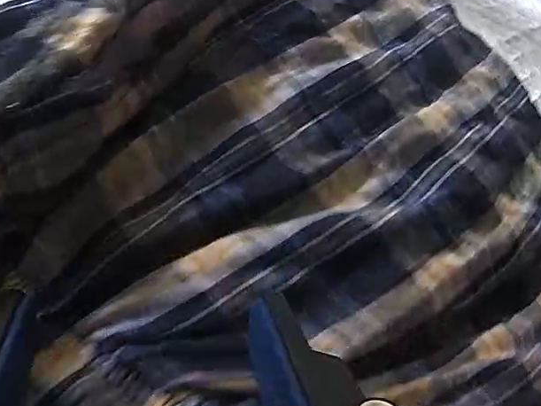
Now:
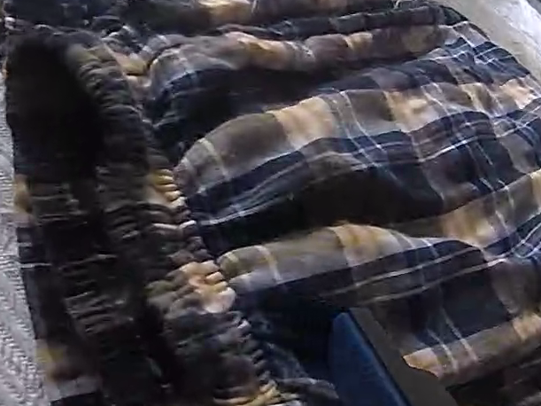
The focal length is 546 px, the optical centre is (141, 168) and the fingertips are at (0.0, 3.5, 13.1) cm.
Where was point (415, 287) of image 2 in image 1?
[285, 281]
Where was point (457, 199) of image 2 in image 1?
[327, 167]
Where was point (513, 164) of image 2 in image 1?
[394, 111]
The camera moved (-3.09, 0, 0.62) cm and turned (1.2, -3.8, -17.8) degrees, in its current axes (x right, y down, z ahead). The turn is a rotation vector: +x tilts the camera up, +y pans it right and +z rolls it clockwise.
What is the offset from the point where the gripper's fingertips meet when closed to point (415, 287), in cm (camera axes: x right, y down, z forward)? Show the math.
Match in image 1: (285, 281)
Lens distortion: too large to triangulate
Depth ≈ 12.1 cm
Right of the camera ≈ 6.8 cm
Down from the camera ≈ 2.9 cm
From the fingertips = (right, down, depth) - fingertips = (6.8, 2.9, 12.1) - (0.0, 3.5, 13.1) = (6.8, -0.6, -1.0) cm
Between the fingers? no
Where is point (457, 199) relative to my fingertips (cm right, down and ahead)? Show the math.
Match in image 1: (327, 167)
Lens distortion: too large to triangulate
Depth ≈ 14.0 cm
Right of the camera ≈ 9.2 cm
Down from the camera ≈ 0.9 cm
From the fingertips = (right, down, depth) - fingertips = (9.2, 0.9, 14.0) - (0.0, 3.5, 13.1) = (9.2, -2.6, 0.9) cm
Between the fingers? no
